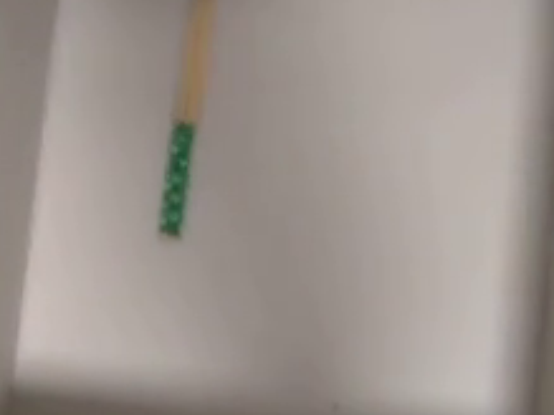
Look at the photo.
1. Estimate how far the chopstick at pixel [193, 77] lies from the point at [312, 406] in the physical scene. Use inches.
About 8.5 inches, straight-line.
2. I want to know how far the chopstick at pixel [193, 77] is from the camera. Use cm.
It's 51.8 centimetres away.
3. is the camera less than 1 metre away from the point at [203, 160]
Yes.
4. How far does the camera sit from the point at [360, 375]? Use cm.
It's about 50.3 centimetres away.
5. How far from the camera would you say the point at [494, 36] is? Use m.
It's 0.501 metres away.
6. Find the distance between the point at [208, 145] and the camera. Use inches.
It's 20.3 inches away.
